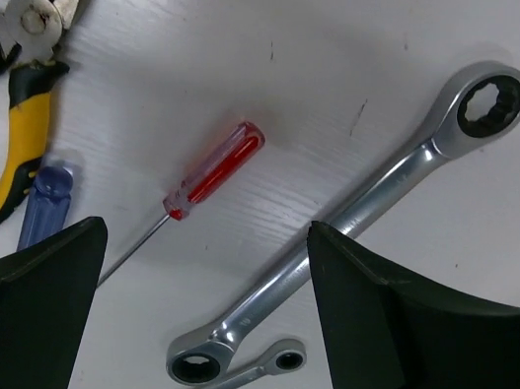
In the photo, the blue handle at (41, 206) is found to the left of the gripper.
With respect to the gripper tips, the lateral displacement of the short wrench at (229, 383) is 1.3 centimeters right.
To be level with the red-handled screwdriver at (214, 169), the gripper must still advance 2.6 centimeters.
